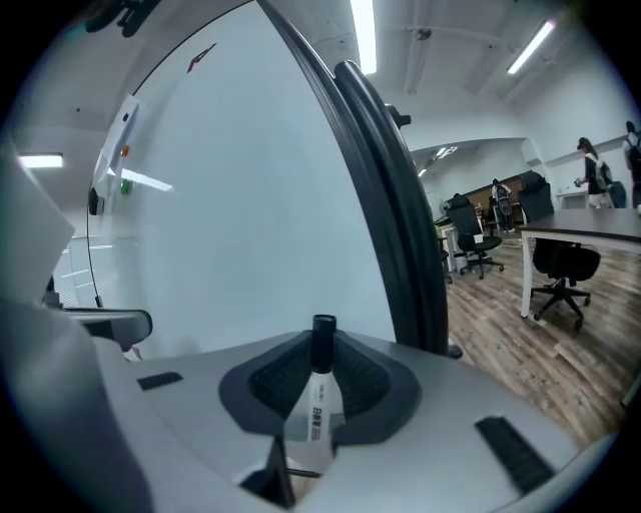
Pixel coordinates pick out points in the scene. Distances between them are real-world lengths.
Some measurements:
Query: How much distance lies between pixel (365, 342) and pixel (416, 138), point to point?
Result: approximately 361.9 cm
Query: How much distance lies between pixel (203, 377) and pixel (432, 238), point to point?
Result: approximately 14.1 cm
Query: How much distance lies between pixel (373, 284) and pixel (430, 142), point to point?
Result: approximately 368.5 cm
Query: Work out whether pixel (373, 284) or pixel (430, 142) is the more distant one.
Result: pixel (430, 142)
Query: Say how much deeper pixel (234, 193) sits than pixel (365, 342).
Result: approximately 2.5 cm
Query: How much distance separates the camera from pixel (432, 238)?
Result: approximately 8.7 cm
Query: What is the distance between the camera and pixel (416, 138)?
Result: approximately 222.8 cm
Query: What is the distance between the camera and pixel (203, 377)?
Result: approximately 4.0 cm
